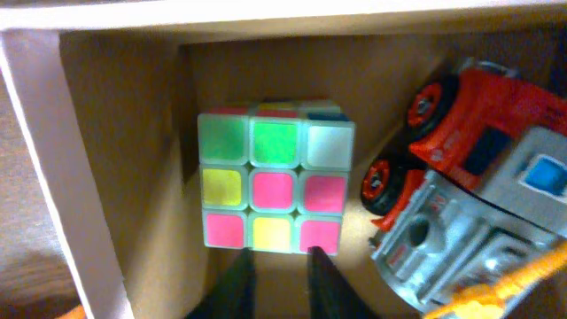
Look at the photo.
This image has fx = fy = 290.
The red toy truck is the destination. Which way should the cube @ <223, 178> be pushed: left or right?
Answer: Right
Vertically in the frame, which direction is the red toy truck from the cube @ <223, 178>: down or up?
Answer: Up
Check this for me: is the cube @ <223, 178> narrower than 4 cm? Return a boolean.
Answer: True
